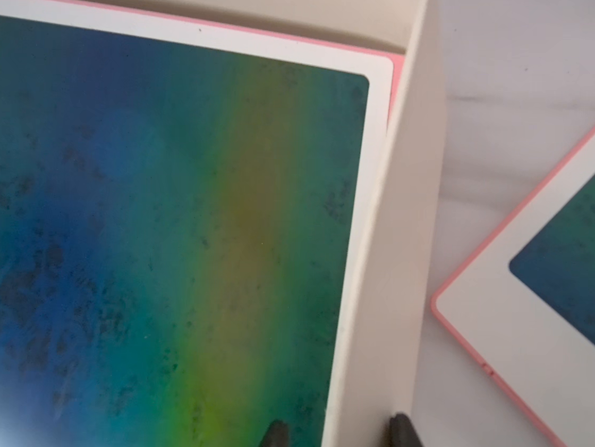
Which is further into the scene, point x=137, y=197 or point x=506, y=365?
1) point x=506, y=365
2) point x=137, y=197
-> 2
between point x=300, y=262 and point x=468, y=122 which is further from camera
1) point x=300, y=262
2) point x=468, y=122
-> 2
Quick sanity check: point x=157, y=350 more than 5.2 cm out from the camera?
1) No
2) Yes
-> 2
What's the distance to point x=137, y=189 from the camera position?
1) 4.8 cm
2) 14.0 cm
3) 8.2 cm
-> 2
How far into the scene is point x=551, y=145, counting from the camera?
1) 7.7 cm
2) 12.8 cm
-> 2
